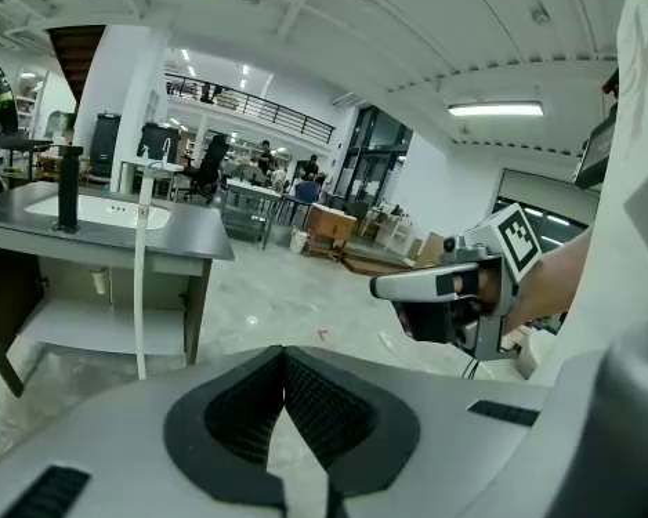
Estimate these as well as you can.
**Tell me the distance from the camera to the surface at (279,198). Measure in m. Roughly is fine.**
2.6 m

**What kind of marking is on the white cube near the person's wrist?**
A black-and-white square fiducial marker

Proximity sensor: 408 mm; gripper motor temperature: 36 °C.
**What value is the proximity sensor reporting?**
The proximity sensor is reporting 408 mm.

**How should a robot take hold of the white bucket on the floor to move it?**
Grip its rim, keeping it upright

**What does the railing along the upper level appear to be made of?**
Metal

**Distance, the spot at (138,294) to the surface at (413,160), in m? Roughly is fine.**
5.9 m

